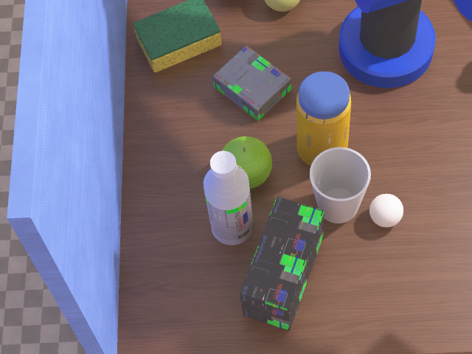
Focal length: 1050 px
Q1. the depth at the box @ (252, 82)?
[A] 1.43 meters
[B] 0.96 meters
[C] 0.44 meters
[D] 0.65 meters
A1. A

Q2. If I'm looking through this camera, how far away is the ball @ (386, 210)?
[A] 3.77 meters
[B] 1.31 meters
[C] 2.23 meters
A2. B

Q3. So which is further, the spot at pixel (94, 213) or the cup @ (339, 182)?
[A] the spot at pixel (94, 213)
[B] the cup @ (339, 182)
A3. B

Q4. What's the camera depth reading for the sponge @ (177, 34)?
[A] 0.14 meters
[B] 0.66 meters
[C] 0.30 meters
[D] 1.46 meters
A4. D

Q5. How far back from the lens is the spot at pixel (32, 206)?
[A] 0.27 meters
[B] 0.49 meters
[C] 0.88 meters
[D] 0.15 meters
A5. C

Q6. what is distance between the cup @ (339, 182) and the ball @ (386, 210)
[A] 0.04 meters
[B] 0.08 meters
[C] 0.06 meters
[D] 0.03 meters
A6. B

